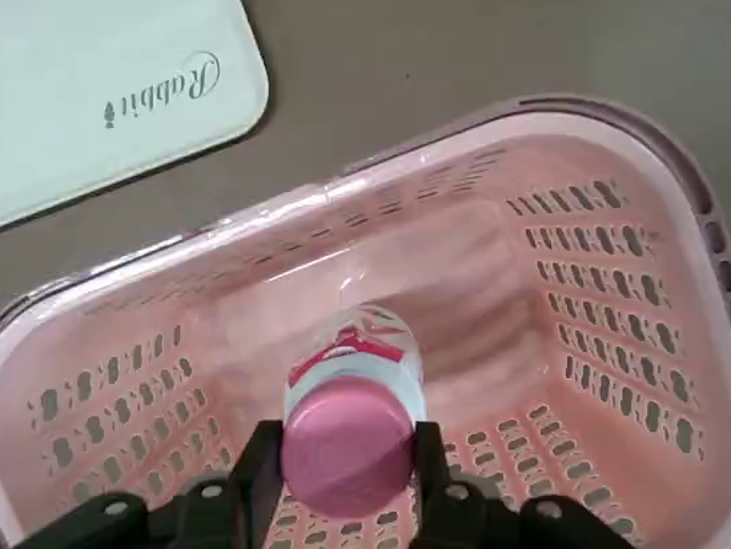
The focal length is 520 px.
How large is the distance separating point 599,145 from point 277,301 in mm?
236

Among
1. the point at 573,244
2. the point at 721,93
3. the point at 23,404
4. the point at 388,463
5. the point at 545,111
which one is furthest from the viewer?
the point at 721,93

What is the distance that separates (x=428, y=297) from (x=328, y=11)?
0.201 meters

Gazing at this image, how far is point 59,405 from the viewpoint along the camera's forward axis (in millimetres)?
230

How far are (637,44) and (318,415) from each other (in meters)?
0.333

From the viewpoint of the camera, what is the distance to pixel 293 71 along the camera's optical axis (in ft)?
1.134

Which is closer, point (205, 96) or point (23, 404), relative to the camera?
point (23, 404)

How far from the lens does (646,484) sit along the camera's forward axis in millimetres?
231

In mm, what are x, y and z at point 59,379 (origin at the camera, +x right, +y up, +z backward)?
(-135, -46, -229)

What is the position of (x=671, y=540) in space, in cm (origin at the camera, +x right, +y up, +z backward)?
(12.4, -10.8, -20.3)

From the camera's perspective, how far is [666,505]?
0.216 meters

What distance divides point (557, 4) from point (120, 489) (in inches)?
15.07

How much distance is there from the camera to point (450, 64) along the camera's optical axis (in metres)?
0.341

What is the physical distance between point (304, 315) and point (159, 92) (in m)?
0.177

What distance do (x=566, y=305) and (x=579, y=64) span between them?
0.533 feet

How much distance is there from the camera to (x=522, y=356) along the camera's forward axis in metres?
0.351

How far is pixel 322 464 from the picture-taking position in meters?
0.139

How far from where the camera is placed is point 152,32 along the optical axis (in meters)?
0.343

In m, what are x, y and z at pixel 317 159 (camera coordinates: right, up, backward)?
(-0.032, 0.078, -0.350)

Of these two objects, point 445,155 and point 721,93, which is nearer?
point 445,155

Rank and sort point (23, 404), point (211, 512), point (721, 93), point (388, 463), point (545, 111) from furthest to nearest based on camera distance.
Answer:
point (721, 93) > point (23, 404) > point (545, 111) > point (388, 463) > point (211, 512)

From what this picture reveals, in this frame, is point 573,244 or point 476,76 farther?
point 476,76

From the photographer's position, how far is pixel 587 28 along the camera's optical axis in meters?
0.335
